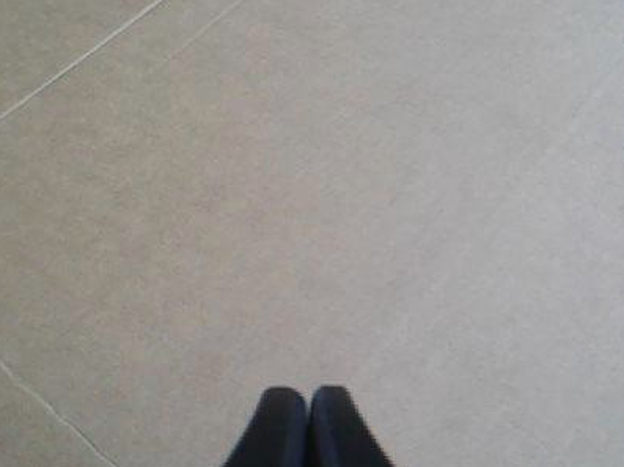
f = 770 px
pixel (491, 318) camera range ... 27.4 centimetres
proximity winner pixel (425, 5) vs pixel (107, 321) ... Pixel (107, 321)
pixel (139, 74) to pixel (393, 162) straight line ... 11.5 centimetres
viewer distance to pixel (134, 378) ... 25.5 centimetres
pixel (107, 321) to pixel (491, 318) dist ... 13.4 centimetres
